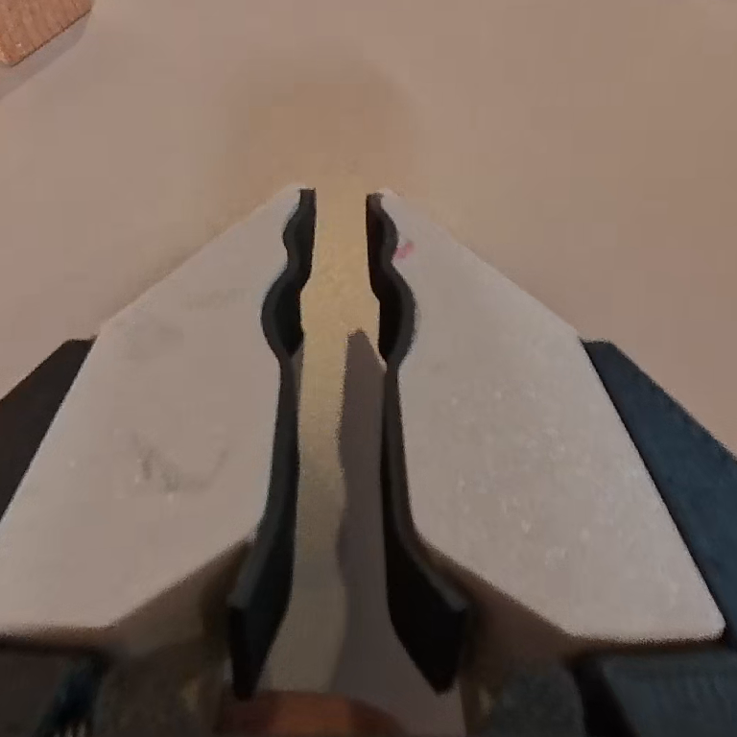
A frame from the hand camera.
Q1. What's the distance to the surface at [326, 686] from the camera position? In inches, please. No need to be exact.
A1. 6

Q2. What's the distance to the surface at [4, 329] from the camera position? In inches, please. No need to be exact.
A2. 7

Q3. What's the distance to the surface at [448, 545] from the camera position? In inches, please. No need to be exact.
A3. 3

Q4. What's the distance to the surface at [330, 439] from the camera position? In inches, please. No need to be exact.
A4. 7

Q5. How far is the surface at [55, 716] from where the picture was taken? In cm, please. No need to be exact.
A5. 6

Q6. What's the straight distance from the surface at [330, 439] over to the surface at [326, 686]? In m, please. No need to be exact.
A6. 0.05

